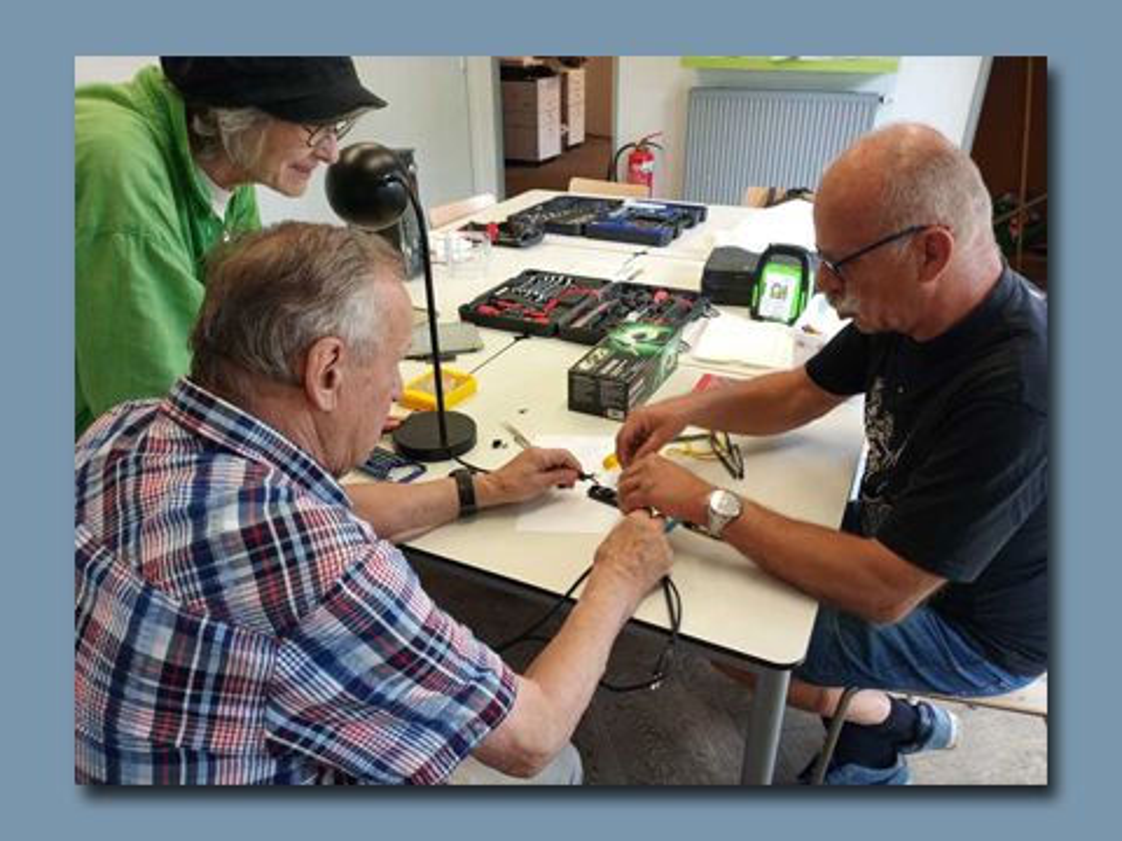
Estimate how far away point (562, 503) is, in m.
1.278
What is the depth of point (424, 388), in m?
1.659
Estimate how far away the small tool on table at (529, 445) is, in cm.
150.9
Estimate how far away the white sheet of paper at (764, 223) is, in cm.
259.8
